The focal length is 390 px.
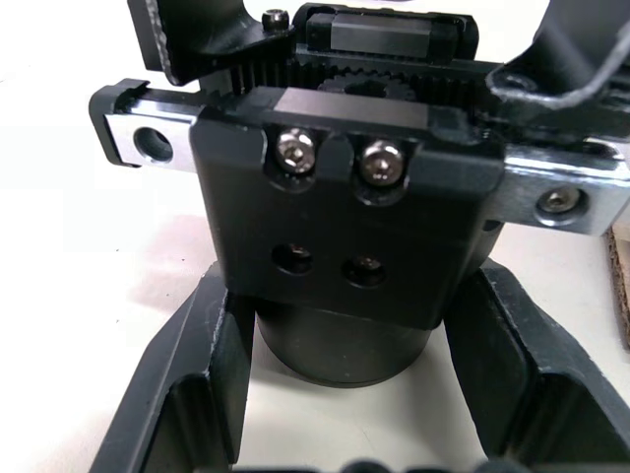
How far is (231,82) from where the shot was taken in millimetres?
66

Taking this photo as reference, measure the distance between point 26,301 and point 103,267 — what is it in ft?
0.066

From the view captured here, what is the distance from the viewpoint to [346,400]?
0.283ft

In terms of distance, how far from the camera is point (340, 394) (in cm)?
8.4

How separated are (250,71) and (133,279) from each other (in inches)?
2.71

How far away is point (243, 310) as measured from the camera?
0.075 meters

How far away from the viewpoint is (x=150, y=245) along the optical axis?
11.6 cm

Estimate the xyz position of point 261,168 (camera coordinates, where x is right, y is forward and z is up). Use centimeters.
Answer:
(-0.7, 5.3, 0.9)

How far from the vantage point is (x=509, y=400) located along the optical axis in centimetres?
6.2

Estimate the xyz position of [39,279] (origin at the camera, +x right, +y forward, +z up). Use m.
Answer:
(-0.077, 0.107, -0.012)

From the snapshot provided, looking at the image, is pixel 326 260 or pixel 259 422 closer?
pixel 326 260

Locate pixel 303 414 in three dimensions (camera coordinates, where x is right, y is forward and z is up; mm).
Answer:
(-3, 85, -39)

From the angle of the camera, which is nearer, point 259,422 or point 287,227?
point 287,227

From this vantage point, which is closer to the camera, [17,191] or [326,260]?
[326,260]

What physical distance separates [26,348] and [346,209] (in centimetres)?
8.9

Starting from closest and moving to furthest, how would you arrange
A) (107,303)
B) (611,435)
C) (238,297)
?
(611,435) < (238,297) < (107,303)

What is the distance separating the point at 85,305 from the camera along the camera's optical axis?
3.98 inches

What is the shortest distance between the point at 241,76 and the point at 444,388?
0.256 feet

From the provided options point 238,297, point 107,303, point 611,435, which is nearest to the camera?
point 611,435

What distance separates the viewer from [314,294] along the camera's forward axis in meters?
0.064

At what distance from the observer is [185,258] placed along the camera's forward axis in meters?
0.113

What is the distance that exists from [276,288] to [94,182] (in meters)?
0.106

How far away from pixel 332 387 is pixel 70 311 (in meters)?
0.070
